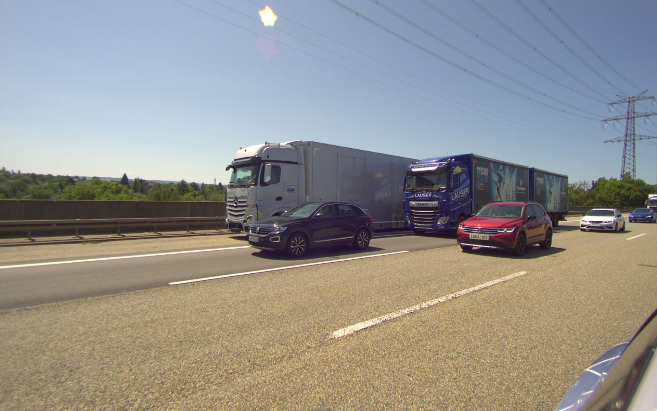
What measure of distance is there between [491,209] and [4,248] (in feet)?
52.7

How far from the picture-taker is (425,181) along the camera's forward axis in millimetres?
17465

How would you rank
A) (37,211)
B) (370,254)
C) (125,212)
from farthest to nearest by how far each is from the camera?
1. (125,212)
2. (37,211)
3. (370,254)

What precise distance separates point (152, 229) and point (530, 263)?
14.2 m

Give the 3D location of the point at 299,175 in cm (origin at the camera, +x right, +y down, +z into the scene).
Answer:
(-102, -105, 1426)

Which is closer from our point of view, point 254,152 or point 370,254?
point 370,254

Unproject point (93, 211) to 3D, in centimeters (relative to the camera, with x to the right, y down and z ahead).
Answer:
(-918, 38, 1354)

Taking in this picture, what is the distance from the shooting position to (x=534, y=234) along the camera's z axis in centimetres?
1088

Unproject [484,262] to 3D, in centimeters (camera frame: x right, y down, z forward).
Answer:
(413, 150, 878)

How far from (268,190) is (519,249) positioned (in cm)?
878

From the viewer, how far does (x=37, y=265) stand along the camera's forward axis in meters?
8.11

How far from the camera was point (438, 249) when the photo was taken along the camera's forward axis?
11.2 m

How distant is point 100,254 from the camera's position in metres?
9.37

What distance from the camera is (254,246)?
9.45 meters

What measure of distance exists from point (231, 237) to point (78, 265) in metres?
6.49

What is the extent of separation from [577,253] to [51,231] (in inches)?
715

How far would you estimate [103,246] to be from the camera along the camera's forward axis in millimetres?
11027

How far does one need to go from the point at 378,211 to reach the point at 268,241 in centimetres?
960

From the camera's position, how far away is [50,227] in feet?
38.6

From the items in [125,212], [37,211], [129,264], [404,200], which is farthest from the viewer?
[404,200]

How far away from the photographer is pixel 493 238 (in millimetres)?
10008

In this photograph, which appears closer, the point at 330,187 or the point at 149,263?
the point at 149,263

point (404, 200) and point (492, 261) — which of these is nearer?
point (492, 261)
